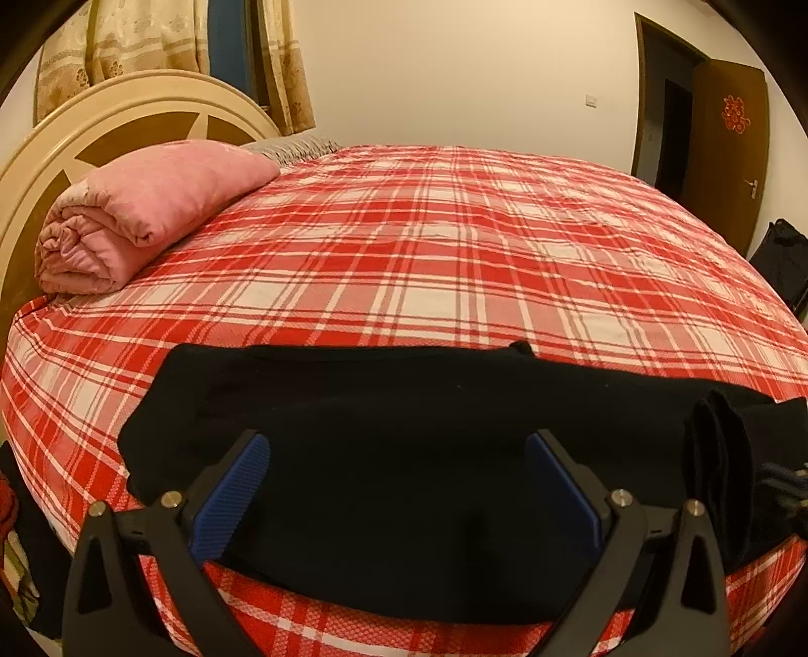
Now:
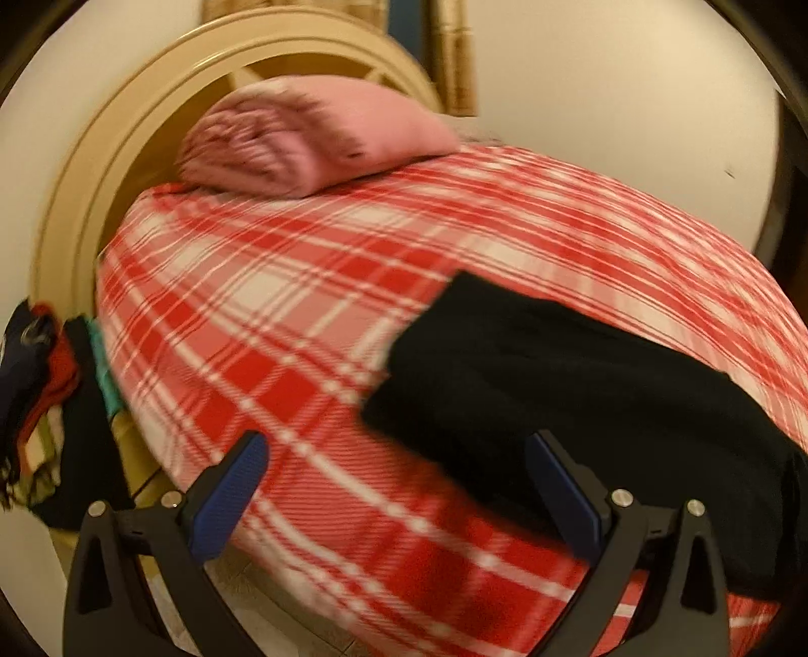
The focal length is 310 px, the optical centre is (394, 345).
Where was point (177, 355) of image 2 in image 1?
[52, 466]
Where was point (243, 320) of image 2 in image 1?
[78, 429]
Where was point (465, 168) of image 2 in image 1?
[274, 195]
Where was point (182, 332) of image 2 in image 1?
[52, 447]
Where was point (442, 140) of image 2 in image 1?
[249, 175]
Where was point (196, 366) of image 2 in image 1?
[61, 473]
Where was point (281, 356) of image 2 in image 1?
[97, 453]
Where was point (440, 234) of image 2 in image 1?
[207, 295]
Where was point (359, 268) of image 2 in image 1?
[138, 359]
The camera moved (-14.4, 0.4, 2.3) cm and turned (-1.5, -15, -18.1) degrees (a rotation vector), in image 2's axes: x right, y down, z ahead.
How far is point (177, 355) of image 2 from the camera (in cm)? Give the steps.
In image 1: (52, 466)
Lens distortion: too large to triangulate
Depth ≈ 20.8 cm
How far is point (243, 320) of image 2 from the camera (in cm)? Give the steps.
In image 1: (78, 429)
Lens distortion: too large to triangulate
Depth ≈ 22.4 cm
